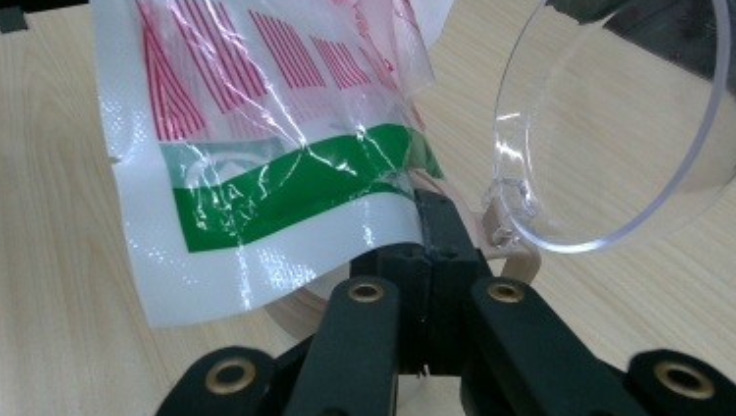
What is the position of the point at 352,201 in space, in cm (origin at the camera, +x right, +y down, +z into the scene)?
(-0.3, -0.2, 9.2)

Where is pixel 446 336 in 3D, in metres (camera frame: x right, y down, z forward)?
(0.015, 0.024, 0.079)

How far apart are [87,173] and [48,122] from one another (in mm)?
68

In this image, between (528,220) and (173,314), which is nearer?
(173,314)

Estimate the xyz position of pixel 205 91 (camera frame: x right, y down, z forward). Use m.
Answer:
(-0.034, -0.024, 0.089)

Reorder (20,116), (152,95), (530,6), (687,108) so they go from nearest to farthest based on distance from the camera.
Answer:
(152,95), (687,108), (20,116), (530,6)

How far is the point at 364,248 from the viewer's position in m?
0.088

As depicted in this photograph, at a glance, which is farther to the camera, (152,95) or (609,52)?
(609,52)

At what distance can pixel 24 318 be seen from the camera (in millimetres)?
214

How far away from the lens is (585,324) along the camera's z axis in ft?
0.755

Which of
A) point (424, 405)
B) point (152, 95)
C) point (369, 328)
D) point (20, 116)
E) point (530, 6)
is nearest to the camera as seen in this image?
point (369, 328)

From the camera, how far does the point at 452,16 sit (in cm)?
45.7

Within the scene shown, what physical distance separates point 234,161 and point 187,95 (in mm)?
17

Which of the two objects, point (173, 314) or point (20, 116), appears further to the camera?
point (20, 116)

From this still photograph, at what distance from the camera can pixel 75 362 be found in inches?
7.93

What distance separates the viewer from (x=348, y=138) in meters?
0.095

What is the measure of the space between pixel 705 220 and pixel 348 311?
319 millimetres

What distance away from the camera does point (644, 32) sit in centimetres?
12.0

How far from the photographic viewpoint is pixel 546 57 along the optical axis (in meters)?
0.137

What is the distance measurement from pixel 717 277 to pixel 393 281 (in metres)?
0.273

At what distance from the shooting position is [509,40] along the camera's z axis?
0.432 meters

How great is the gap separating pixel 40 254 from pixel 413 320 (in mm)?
246

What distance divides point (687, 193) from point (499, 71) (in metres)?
0.337
